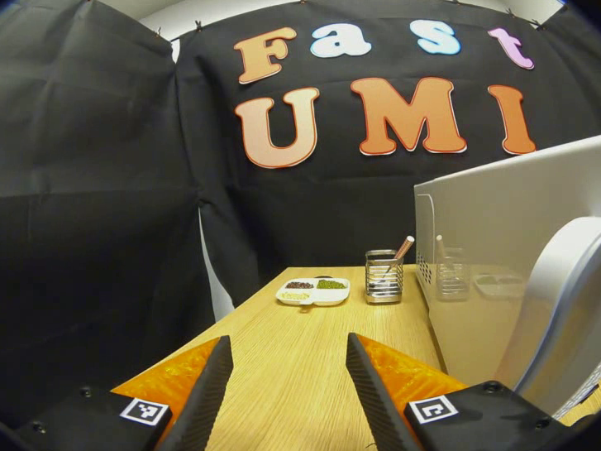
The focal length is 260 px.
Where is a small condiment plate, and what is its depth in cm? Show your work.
Position in the image: (322, 296)
Opposite edges: (277, 291), (349, 291)
Size in the image = 349 - 277 = 72 px
Physical size ≈ 16.4 cm
Depth = focal length * physical size / size in the image = 260 * 16.4 / 72 = 59.2 cm
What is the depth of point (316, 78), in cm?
81.0
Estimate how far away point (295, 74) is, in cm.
83.2
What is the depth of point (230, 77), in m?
0.911
